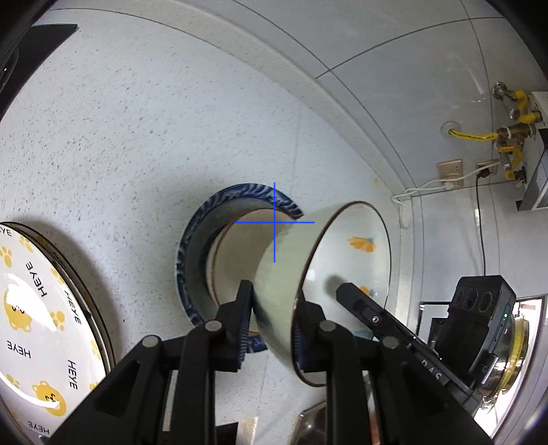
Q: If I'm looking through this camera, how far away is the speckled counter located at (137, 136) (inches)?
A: 7.4 inches
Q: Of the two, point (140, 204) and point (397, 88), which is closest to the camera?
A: Point (140, 204)
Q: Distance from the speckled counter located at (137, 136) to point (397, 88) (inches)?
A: 18.6 inches
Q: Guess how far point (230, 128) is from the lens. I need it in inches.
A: 10.6 inches
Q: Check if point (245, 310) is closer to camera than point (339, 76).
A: Yes
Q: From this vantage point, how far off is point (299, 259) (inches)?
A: 4.0 inches
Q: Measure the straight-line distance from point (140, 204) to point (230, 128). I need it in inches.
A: 6.4 inches
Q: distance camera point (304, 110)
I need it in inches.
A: 15.3 inches
